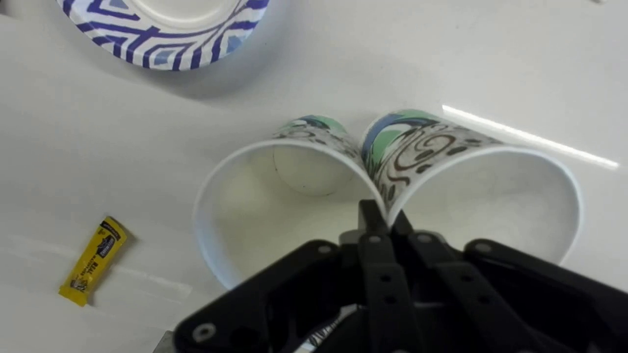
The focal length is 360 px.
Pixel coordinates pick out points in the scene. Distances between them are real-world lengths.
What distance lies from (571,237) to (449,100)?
0.12m

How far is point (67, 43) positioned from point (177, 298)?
0.24 meters

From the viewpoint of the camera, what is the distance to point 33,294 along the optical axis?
1.198ft

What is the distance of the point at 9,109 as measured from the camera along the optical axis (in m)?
0.29

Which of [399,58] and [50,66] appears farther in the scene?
[50,66]

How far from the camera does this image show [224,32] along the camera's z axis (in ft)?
0.72

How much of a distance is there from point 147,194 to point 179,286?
0.10m

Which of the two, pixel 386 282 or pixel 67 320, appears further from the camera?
pixel 67 320

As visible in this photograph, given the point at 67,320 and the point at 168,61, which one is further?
the point at 67,320

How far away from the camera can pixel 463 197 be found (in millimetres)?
206

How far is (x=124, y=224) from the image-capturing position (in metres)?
0.32

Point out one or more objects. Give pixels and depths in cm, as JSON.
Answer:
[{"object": "yellow packet", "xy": [92, 262], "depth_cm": 33.0}, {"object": "patterned paper plate", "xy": [196, 46], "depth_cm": 22.8}]

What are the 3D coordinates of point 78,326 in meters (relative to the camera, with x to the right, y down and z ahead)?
(-0.247, 0.155, 0.376)

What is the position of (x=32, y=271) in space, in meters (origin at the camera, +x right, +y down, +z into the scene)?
(-0.278, 0.091, 0.353)

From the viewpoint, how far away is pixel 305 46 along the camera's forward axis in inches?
9.93

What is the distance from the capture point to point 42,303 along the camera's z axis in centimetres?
36.9

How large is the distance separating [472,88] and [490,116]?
2.5 centimetres

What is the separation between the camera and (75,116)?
0.941ft
